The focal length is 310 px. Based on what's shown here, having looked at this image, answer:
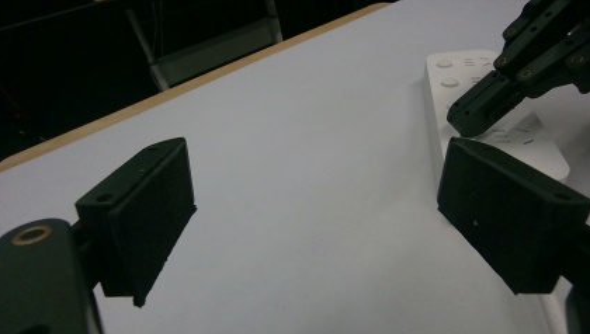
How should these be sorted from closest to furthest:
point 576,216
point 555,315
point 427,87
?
point 576,216
point 555,315
point 427,87

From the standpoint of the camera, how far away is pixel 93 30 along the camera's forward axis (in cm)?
180.8

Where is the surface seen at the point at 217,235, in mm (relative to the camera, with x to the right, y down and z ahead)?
(-59, 51, 230)

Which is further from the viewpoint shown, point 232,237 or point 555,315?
point 232,237

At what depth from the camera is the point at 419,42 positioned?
1.526 ft

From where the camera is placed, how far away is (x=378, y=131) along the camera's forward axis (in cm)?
29.7

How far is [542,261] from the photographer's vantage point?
0.068m

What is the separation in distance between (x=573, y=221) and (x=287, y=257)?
16.1cm

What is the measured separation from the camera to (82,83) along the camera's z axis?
1835 mm

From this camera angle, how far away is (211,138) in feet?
1.141

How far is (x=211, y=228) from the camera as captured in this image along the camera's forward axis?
0.237 meters

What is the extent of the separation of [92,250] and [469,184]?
0.319ft

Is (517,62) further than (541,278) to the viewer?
Yes

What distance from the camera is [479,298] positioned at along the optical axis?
0.160 m

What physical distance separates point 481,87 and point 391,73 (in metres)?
0.202

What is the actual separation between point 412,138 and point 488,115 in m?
0.083

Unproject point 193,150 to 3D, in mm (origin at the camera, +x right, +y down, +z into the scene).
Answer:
(-112, -18, 334)
